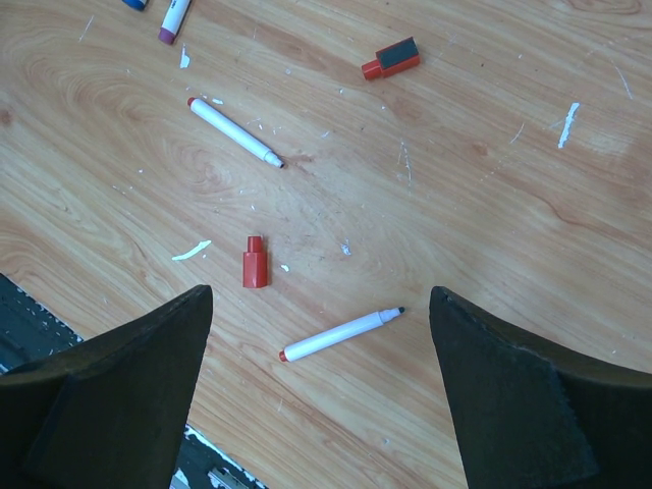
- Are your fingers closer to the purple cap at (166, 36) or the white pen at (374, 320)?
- Between the purple cap at (166, 36) and the white pen at (374, 320), the closer to the fingers is the white pen.
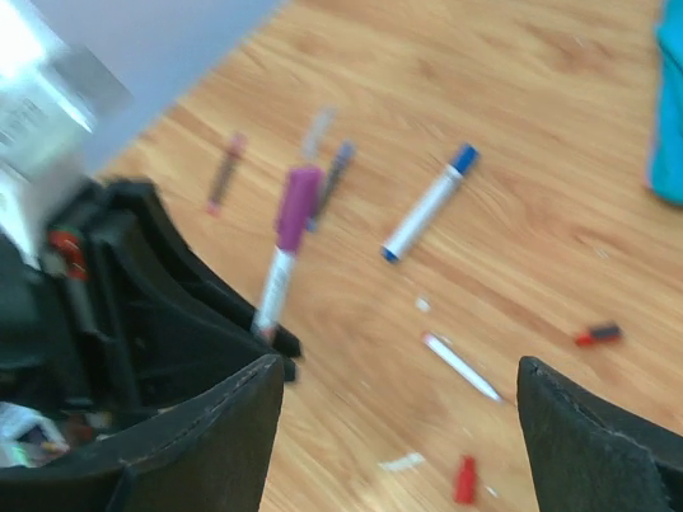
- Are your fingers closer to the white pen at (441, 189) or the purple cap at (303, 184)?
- Between the white pen at (441, 189) and the purple cap at (303, 184), the closer to the fingers is the purple cap.
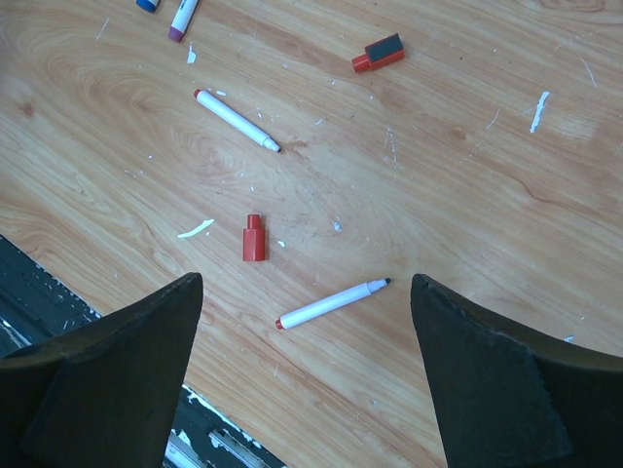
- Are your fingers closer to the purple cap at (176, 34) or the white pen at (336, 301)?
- Between the purple cap at (176, 34) and the white pen at (336, 301), the closer to the fingers is the white pen.
